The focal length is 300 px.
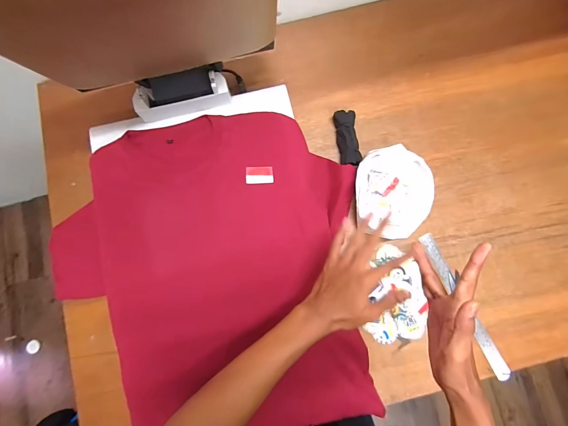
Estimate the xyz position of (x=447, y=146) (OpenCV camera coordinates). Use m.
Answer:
(0.378, -0.154, 0.696)

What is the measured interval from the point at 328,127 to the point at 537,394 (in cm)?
158.2

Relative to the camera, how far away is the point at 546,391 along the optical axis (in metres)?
1.350

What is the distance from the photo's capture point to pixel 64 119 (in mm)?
739

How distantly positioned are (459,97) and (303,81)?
366mm

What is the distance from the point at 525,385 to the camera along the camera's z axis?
4.461ft

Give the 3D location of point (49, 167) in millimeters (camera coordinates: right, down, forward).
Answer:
(-556, -109, 716)

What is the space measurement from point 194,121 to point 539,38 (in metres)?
0.828

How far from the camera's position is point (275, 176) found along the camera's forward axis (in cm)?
58.5

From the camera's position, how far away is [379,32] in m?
0.748

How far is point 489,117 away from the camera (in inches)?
27.30

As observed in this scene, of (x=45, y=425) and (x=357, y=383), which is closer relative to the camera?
(x=357, y=383)

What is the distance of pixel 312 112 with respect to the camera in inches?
28.46

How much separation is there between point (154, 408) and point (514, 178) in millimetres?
882

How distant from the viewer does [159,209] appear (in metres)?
0.567

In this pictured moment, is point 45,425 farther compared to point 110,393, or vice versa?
point 45,425

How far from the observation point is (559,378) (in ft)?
4.454

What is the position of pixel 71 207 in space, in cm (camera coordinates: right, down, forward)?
(-50.6, -1.3, 71.9)

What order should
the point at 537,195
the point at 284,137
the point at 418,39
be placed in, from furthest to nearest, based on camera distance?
the point at 418,39
the point at 537,195
the point at 284,137

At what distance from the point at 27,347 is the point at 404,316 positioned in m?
1.672

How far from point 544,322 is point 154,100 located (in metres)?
0.961

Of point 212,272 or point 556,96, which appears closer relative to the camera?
point 212,272

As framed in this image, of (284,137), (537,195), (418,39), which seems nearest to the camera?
(284,137)
